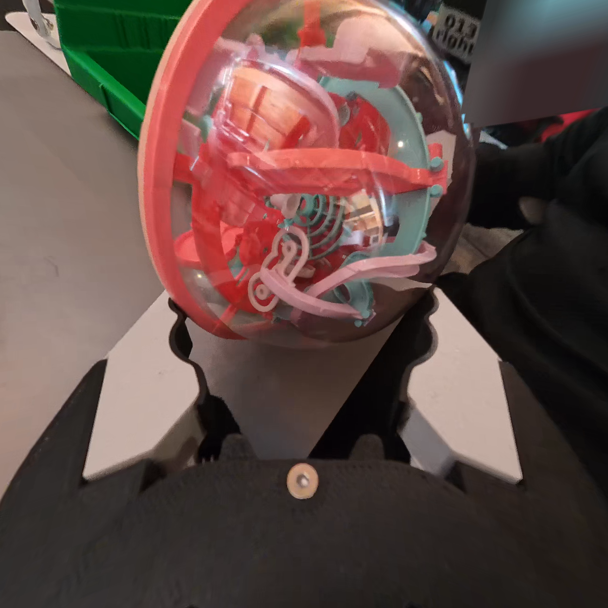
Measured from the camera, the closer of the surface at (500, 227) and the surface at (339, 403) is the surface at (339, 403).
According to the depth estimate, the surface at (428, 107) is 3.7 inches from the camera.
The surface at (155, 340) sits 3.5 inches from the camera.
